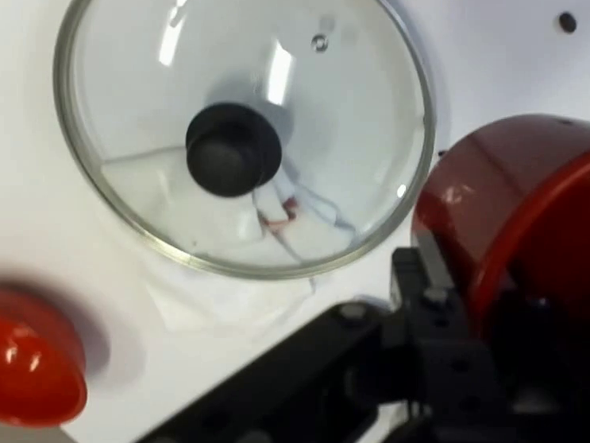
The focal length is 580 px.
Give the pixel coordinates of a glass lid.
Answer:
(229, 149)

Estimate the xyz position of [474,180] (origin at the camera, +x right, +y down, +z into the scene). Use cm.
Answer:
(4.8, -1.1, 15.3)

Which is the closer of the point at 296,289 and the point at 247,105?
the point at 247,105

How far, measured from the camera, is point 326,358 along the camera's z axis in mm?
106

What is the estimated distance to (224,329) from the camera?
512 millimetres

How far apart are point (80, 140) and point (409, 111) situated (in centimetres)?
23.5

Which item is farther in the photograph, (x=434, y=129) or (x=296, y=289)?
(x=296, y=289)

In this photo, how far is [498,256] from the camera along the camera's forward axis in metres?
0.124

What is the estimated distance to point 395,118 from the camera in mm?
368

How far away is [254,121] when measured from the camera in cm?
35.2

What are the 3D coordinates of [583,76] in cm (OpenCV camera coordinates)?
(17.0, -8.5, 32.9)

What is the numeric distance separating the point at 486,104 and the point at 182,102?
7.78 inches

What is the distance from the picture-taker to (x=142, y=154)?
425 millimetres

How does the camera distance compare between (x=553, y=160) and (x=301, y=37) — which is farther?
(x=301, y=37)

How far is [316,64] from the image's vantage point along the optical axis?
358 mm

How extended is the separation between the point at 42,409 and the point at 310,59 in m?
0.428

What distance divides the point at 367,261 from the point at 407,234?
1.67 inches

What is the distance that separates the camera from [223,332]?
1.705 feet
